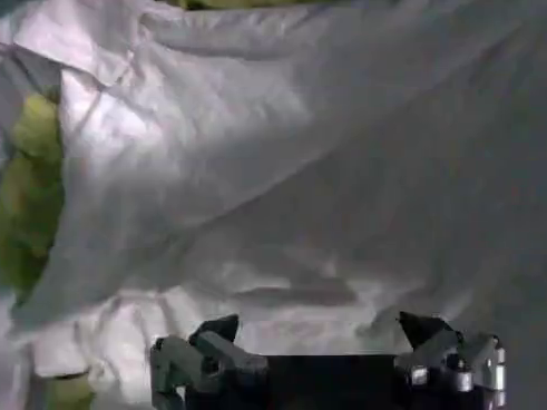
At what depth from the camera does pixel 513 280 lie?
25.3 centimetres

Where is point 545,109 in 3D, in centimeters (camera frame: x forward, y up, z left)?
(25.7, 7.0, -20.0)

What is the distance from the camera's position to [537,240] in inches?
9.83

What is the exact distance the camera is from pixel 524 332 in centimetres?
24.6

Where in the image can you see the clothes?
(309, 168)

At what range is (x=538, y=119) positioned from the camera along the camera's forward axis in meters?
0.258

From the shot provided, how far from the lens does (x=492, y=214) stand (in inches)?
10.39

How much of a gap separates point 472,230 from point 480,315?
63 mm

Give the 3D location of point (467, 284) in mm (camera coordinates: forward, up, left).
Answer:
(265, -59, -145)

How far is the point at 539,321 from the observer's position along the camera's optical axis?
24.3 cm

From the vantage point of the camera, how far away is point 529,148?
259 millimetres

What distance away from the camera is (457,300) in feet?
0.873
